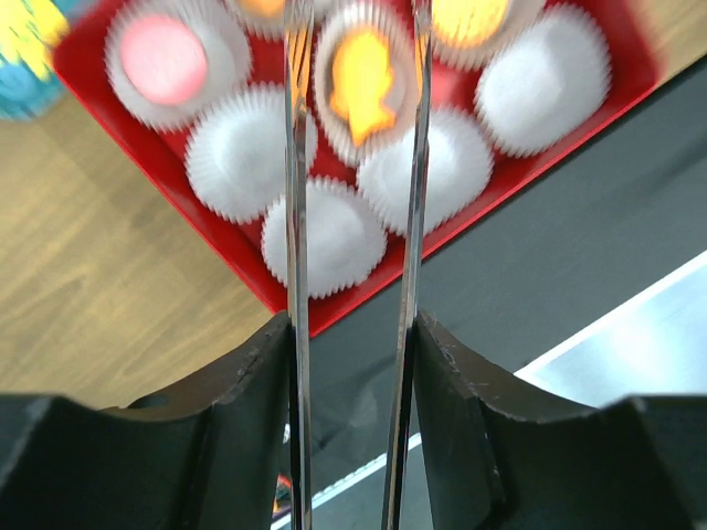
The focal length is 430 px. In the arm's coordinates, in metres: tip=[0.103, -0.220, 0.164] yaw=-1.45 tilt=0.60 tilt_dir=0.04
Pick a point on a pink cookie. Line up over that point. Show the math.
Pink cookie: pixel (162, 55)
Going straight down, the gripper lands at: (342, 232)
Gap right in the picture ≈ -0.101 m
Gap up in the picture ≈ 0.108 m
Picture right, in the arm's axes = (cos(yaw), sin(yaw)) = (cos(-1.45), sin(-1.45)) = (0.121, -0.993)
Picture up, in the arm's axes = (-sin(yaw), cos(yaw)) = (0.993, 0.121)
Move = gap right * picture right + gap up * picture up = -0.101 * (0.121, -0.993) + 0.108 * (0.993, 0.121) = (0.095, 0.113) m
Goal = tip + move = (0.103, -0.220) + (0.095, 0.113) = (0.198, -0.107) m
Distance to move = sqrt(0.095^2 + 0.113^2) = 0.148 m
Lined up before moving (within 0.02 m)? 0.148 >= 0.02, so no
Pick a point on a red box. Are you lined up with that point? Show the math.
Red box: pixel (158, 154)
Going straight down, the gripper lands at: (342, 232)
Gap right in the picture ≈ -0.108 m
Gap up in the picture ≈ 0.053 m
Picture right, in the arm's axes = (cos(yaw), sin(yaw)) = (cos(-1.45), sin(-1.45)) = (0.121, -0.993)
Picture up, in the arm's axes = (-sin(yaw), cos(yaw)) = (0.993, 0.121)
Move = gap right * picture right + gap up * picture up = -0.108 * (0.121, -0.993) + 0.053 * (0.993, 0.121) = (0.040, 0.114) m
Goal = tip + move = (0.103, -0.220) + (0.040, 0.114) = (0.143, -0.106) m
Distance to move = sqrt(0.040^2 + 0.114^2) = 0.121 m
Lined up (within 0.02 m)? 0.121 >= 0.02, so no
